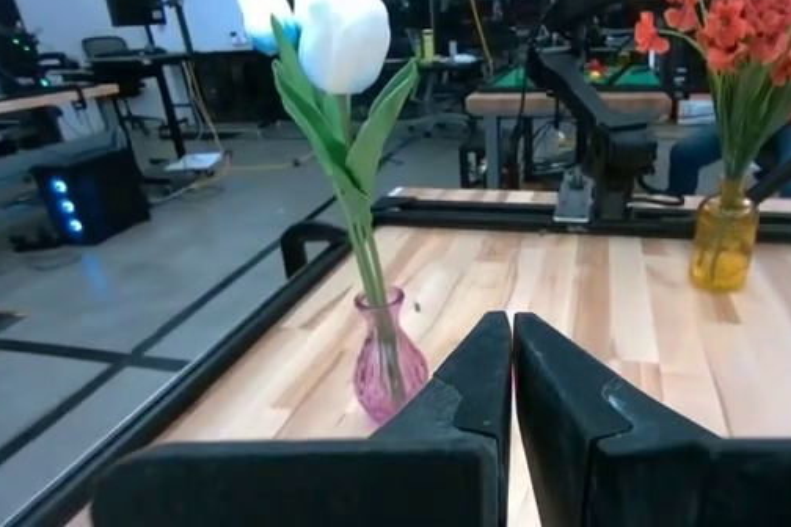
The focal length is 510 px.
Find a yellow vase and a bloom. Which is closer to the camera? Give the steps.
Yellow vase: pixel (729, 212), depth ≈ 54.9 cm
Bloom: pixel (344, 19), depth ≈ 19.5 cm
Compare the depths: 19.5 < 54.9
Closer to the camera: bloom
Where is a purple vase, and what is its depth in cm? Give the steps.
Pixel: (390, 372)
Edges: (357, 363), (414, 345)
Span in pixels = √((414 − 357)² + (363 − 345)²) = 60 px
Actual span ≈ 4.6 cm
Depth = focal length × actual span / span in pixels = 510 × 4.6 / 60 = 39.1 cm
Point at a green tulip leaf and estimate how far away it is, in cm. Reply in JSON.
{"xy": [375, 129], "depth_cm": 24.6}
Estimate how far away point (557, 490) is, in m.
0.073
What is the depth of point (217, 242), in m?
3.010
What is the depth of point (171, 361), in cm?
194.7
